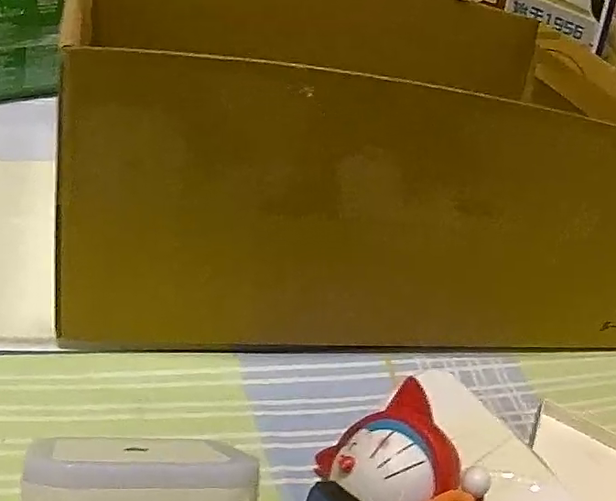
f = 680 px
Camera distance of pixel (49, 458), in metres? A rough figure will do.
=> 0.16 m
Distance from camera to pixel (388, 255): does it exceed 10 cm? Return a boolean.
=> true
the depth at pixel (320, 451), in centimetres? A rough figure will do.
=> 24 cm
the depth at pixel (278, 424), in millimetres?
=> 263 mm
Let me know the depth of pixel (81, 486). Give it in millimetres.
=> 152 mm
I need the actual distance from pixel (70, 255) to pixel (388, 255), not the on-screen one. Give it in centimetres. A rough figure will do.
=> 13 cm
